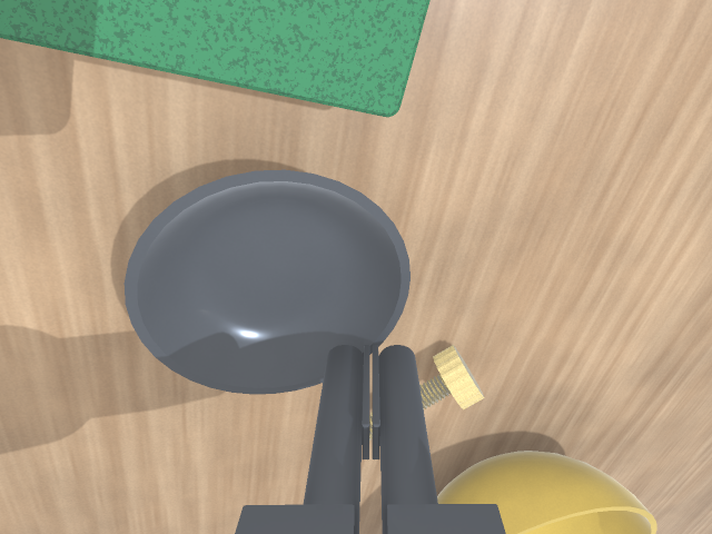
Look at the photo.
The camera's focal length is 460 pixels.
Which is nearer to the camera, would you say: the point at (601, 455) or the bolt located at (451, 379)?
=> The bolt located at (451, 379)
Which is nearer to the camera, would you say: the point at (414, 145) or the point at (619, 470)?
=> The point at (414, 145)
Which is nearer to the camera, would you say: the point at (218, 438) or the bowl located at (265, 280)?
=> The bowl located at (265, 280)
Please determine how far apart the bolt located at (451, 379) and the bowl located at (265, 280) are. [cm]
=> 8.0 centimetres
